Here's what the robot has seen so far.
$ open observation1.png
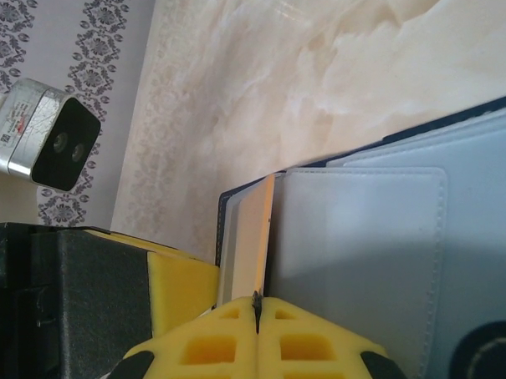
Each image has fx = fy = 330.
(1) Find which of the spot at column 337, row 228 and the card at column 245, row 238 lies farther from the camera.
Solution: the card at column 245, row 238
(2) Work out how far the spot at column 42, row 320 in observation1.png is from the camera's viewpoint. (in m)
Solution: 0.122 m
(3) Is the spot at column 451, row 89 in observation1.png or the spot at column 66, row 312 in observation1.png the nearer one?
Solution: the spot at column 451, row 89 in observation1.png
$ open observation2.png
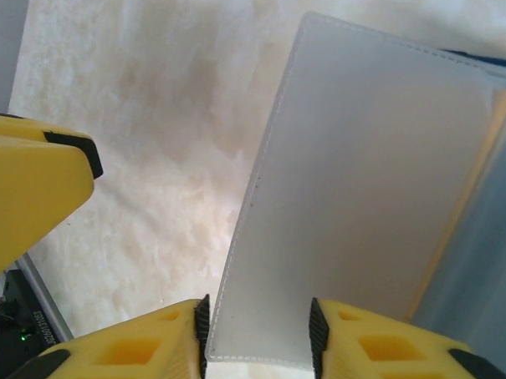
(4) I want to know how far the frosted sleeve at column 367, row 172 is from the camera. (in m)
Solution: 0.099 m
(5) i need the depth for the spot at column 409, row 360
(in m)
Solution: 0.060 m
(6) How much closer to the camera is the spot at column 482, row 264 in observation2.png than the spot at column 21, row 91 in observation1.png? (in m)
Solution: 0.052 m
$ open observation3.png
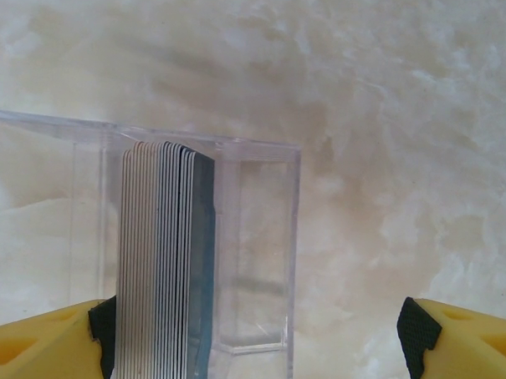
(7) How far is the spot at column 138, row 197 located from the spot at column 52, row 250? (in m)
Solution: 0.082 m
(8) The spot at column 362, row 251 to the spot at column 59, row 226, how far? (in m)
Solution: 0.157 m
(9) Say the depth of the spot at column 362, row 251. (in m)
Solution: 0.189 m
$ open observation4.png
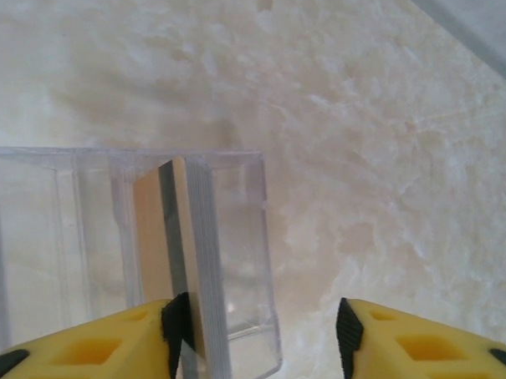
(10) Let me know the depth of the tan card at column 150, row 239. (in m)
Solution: 0.116 m
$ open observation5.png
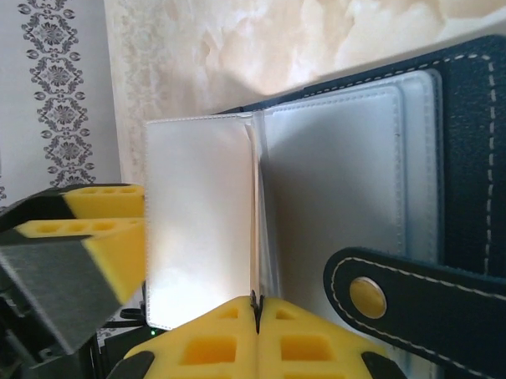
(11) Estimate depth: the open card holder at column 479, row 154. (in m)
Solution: 0.064 m
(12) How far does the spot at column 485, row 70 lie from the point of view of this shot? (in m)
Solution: 0.062 m
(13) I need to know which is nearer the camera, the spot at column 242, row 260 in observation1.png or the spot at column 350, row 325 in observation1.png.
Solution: the spot at column 350, row 325 in observation1.png
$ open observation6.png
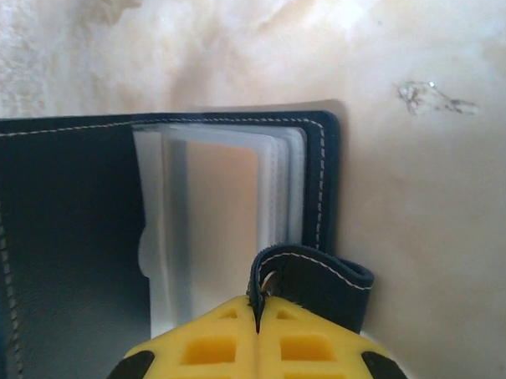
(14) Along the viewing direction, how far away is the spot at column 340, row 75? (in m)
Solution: 0.086 m
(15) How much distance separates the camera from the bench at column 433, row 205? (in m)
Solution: 0.074 m
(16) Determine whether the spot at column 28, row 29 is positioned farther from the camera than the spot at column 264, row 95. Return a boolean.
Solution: true
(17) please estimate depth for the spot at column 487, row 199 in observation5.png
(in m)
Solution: 0.064 m
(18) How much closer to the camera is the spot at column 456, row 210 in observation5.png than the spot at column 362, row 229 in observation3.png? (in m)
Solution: 0.120 m
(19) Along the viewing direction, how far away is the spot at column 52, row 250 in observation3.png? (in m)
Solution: 0.146 m
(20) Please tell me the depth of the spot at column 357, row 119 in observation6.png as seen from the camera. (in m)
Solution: 0.084 m
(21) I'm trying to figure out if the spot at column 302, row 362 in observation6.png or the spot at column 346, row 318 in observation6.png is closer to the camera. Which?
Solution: the spot at column 302, row 362 in observation6.png
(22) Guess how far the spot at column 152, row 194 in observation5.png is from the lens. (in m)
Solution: 0.146 m
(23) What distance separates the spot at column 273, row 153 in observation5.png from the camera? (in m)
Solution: 0.122 m
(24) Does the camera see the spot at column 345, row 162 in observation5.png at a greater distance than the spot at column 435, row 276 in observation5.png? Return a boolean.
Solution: true
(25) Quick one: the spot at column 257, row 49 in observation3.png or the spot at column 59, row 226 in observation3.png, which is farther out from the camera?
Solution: the spot at column 257, row 49 in observation3.png
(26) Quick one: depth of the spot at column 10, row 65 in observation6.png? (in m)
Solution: 0.359 m
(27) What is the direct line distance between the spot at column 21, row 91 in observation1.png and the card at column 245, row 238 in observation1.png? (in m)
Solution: 0.114 m
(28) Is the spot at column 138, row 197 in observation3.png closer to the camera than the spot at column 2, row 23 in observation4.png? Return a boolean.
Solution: true
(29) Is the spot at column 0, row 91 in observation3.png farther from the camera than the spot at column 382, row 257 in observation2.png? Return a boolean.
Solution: true
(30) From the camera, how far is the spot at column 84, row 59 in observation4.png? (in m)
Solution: 0.161 m
